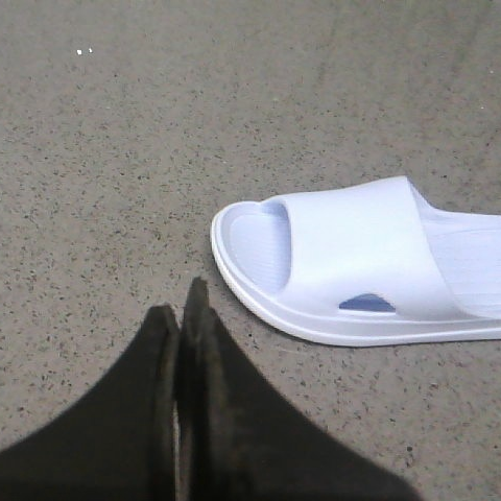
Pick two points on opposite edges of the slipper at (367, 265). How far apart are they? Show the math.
Real span ≈ 9.6 cm
Edges: (363, 185), (372, 344)
Apparent span = √((372 - 363)² + (344 - 185)²) = 159 px
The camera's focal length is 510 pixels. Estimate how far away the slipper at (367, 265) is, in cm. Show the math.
Distance from the camera = focal length · real span / apparent span = 510 · 9.6 / 159 = 30.8 cm
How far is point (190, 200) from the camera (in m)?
0.384
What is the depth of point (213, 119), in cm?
45.4
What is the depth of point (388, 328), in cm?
29.2
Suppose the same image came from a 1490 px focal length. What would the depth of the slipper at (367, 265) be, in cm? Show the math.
Distance from the camera = focal length · real span / apparent span = 1490 · 9.6 / 159 = 90.0 cm
